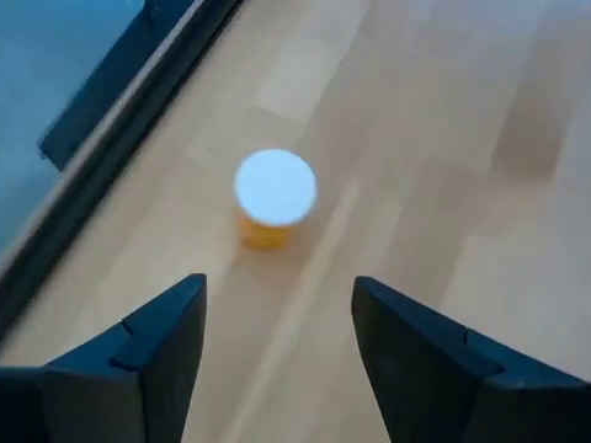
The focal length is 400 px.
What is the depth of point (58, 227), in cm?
26.1
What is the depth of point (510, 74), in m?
0.332
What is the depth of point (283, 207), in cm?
21.5
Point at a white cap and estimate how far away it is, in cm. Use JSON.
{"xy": [275, 186], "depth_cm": 21.8}
